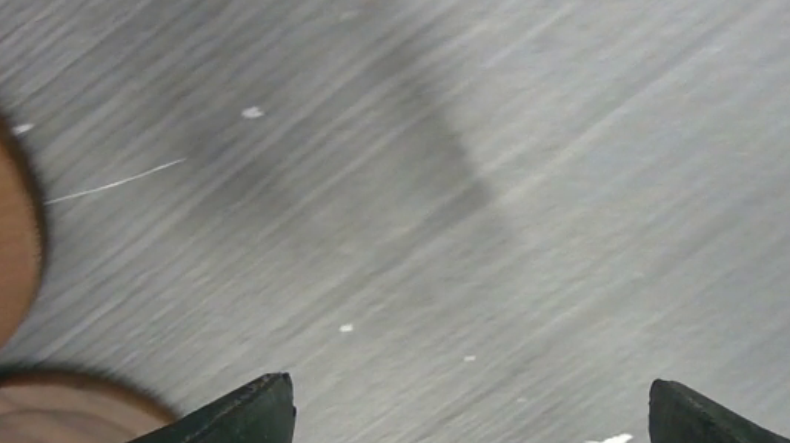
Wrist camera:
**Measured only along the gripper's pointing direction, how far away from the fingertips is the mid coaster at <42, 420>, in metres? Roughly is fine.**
Close to 0.02 m.

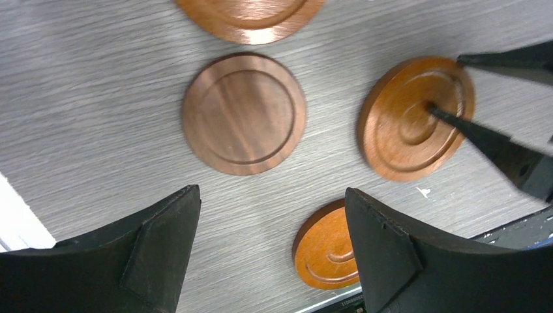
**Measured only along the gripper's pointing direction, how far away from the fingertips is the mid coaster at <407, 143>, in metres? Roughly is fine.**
Close to 0.09 m.

